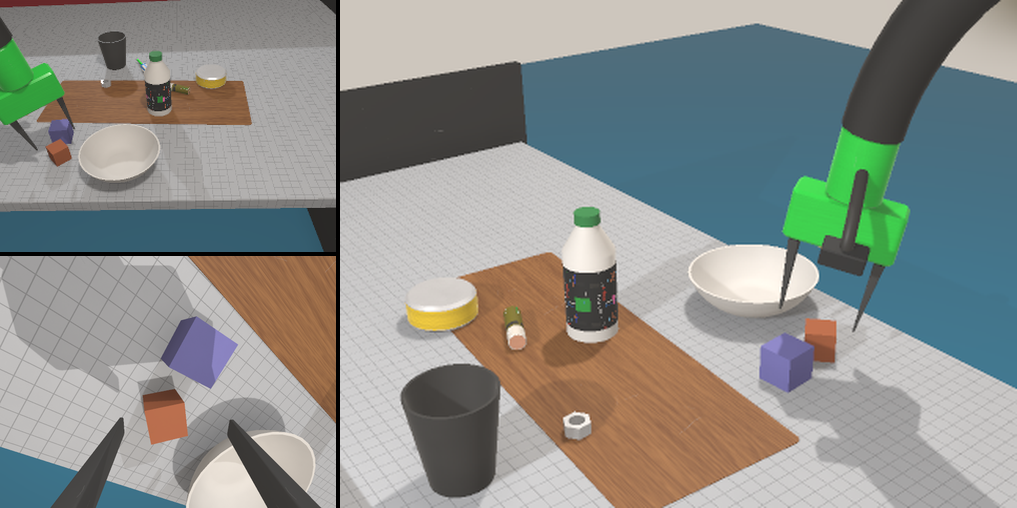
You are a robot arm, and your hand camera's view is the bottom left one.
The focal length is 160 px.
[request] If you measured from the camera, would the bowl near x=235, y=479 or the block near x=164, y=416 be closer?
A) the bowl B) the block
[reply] B
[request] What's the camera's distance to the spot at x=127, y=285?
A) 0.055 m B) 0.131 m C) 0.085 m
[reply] B
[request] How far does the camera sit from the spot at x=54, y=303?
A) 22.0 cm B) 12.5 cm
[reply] B
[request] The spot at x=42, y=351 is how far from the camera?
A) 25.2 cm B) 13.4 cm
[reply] B
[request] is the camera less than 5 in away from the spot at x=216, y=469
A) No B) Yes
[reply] A
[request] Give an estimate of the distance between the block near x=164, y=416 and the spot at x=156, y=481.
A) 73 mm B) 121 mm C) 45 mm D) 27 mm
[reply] B
